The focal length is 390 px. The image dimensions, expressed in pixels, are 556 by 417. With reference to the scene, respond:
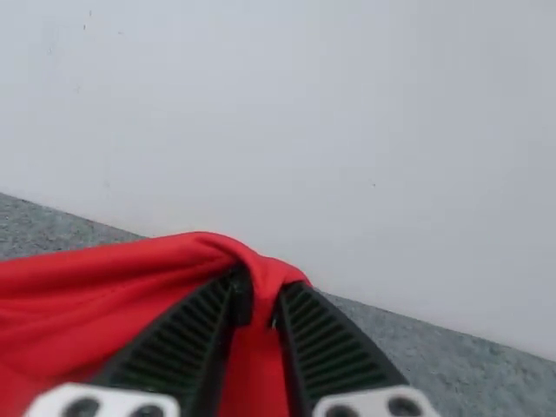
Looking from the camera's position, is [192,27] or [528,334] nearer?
[192,27]

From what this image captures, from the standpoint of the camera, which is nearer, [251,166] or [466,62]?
[466,62]

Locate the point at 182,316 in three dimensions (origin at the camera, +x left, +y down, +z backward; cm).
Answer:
(2.6, 2.7, -10.0)

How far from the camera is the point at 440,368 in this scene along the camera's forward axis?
13.36 inches

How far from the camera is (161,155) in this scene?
0.36 m

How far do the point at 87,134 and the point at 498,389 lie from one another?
426mm

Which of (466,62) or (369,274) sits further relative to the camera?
(369,274)

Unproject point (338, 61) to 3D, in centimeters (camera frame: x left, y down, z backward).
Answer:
(-4.0, -11.4, -30.2)

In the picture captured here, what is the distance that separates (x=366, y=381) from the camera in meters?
0.08

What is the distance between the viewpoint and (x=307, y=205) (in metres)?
0.37

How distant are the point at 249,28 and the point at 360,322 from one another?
0.27 meters

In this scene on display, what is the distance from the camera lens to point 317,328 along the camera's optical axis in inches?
3.98

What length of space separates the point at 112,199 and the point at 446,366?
34.4 cm

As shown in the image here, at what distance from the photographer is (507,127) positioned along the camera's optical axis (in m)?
0.30

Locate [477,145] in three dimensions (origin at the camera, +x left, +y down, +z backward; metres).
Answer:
(-0.152, -0.051, -0.313)

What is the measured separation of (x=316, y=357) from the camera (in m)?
0.09

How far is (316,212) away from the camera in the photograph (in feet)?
1.21

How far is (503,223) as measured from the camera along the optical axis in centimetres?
34.0

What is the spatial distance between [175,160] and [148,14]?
12.1 centimetres

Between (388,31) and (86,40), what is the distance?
0.24 meters

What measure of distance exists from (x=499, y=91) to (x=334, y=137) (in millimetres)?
127
